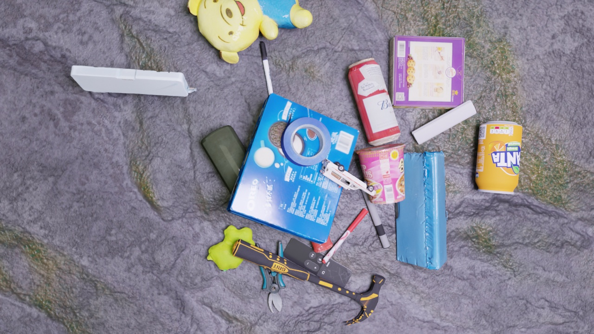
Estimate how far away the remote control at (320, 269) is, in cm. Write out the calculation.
Edge pixels: (286, 246), (348, 280)
Real span parallel to the image plane: about 14.8 cm
Apparent span = sqrt((348 - 286)^2 + (280 - 246)^2) = 71 px
Focal length: about 430 px
Depth = focal length * real span / apparent span = 430 * 14.8 / 71 = 89.6 cm
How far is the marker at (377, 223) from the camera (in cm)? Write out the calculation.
Edge pixels: (365, 193), (386, 248)
Real span parallel to the image plane: about 12.2 cm
Apparent span = sqrt((386 - 365)^2 + (248 - 193)^2) = 59 px
Depth = focal length * real span / apparent span = 430 * 12.2 / 59 = 88.9 cm
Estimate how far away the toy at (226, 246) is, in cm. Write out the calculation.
Edge pixels: (248, 227), (217, 266)
Real span parallel to the image plane: about 10.2 cm
Apparent span = sqrt((248 - 217)^2 + (266 - 227)^2) = 50 px
Depth = focal length * real span / apparent span = 430 * 10.2 / 50 = 87.7 cm
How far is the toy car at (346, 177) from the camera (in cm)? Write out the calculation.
Edge pixels: (322, 160), (374, 195)
Real span parallel to the image plane: about 11.7 cm
Apparent span = sqrt((374 - 322)^2 + (195 - 160)^2) = 63 px
Depth = focal length * real span / apparent span = 430 * 11.7 / 63 = 79.9 cm
